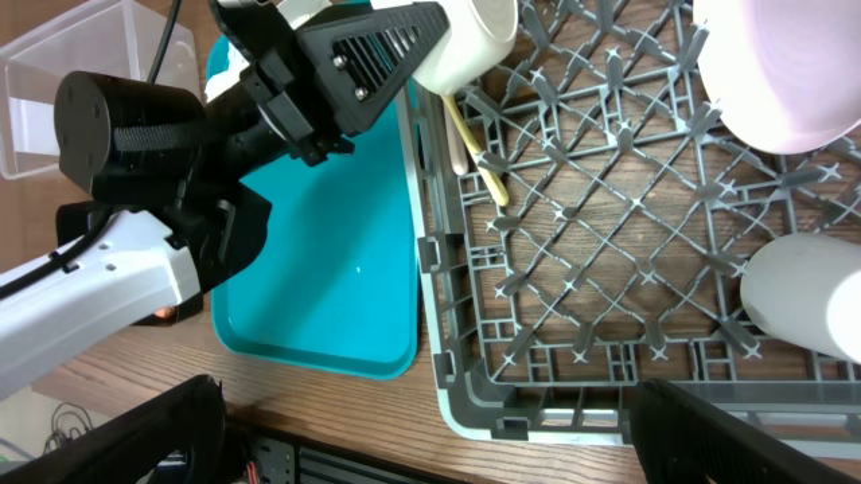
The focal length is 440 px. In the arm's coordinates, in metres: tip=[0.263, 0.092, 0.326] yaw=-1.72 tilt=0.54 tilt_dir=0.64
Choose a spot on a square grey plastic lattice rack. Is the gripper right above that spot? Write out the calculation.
Square grey plastic lattice rack: pixel (581, 280)
Where the gripper would land: (569, 259)
Gap right in the image ≈ 0.012 m
Gap up in the image ≈ -0.018 m
Image right, in the arm's axes = (cos(yaw), sin(yaw)) = (cos(-1.72), sin(-1.72)) = (-0.149, -0.989)
Image up, in the arm's axes = (-sin(yaw), cos(yaw)) = (0.989, -0.149)
Move = gap right × image right + gap up × image up = 0.012 × (-0.149, -0.989) + (-0.018) × (0.989, -0.149) = (-0.020, -0.009) m
Target = tip + move = (0.263, 0.092) + (-0.020, -0.009) = (0.243, 0.083) m
Distance to move = √((-0.020)² + (-0.009)²) = 0.022 m
Lined up (within 0.02 m)? 0.022 ≥ 0.02, so no
